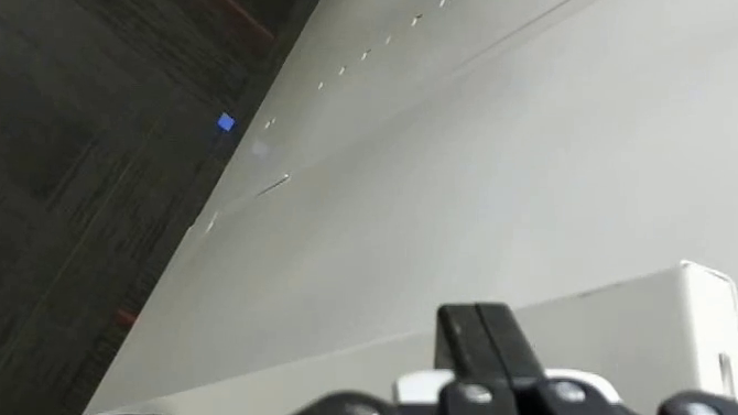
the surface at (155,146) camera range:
54.3 in
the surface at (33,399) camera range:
44.5 in
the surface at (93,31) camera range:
53.7 in
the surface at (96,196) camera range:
50.5 in
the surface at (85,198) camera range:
50.0 in
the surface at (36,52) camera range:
50.7 in
